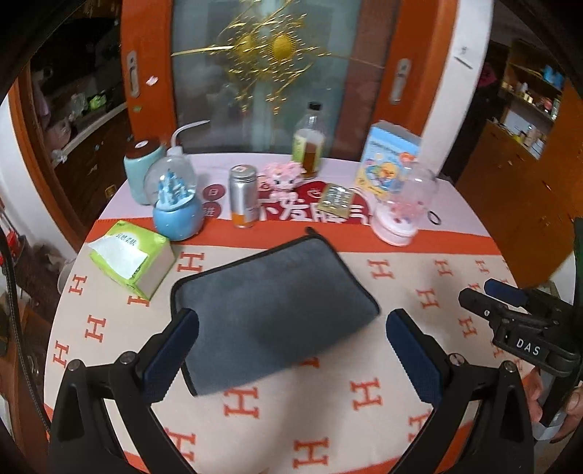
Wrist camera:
Q: Tell me if the spot at (394,291) is farther away than the spot at (439,176). Write 1 for yes and 0 for no.
A: 0
Q: how much further is the spot at (409,116) than the spot at (352,277) from the cam
Measure in cm. Just the number.
A: 19.3
Q: How far off is the spot at (322,334) from whoever took this picture in cm? Just the number.
A: 29.7
